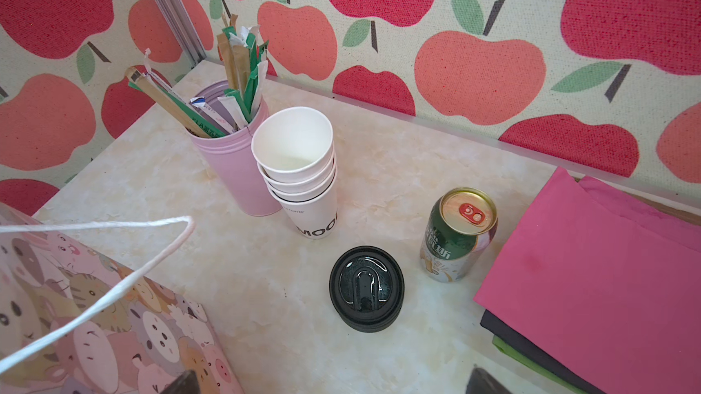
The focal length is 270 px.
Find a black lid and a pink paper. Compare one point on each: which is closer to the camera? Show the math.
Black lid: pixel (367, 281), depth ≈ 31.3 cm
Pink paper: pixel (606, 293), depth ≈ 28.0 cm
Depths: 28.0 < 31.3
Answer: pink paper
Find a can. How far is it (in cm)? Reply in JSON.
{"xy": [462, 218], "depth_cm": 27.5}
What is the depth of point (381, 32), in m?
0.45
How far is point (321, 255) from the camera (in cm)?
40.2
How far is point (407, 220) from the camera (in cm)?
41.0
